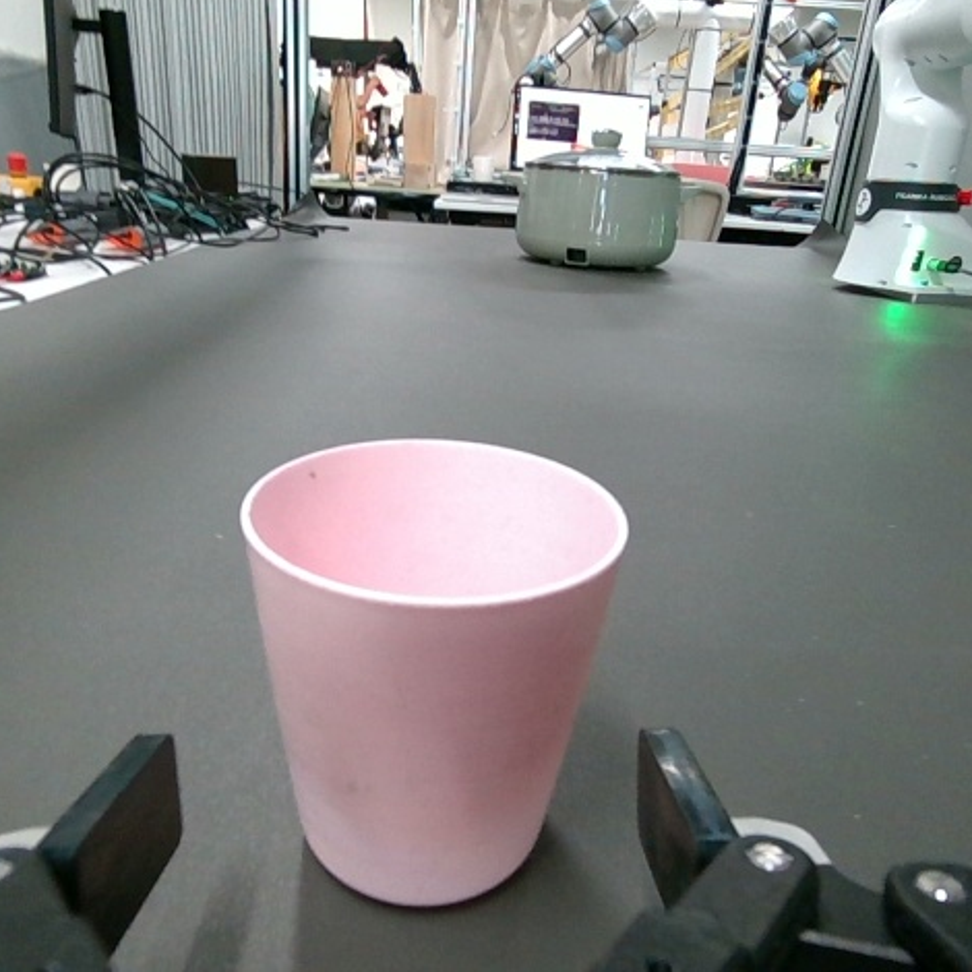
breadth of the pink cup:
2.4 inches
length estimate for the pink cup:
3.9 inches
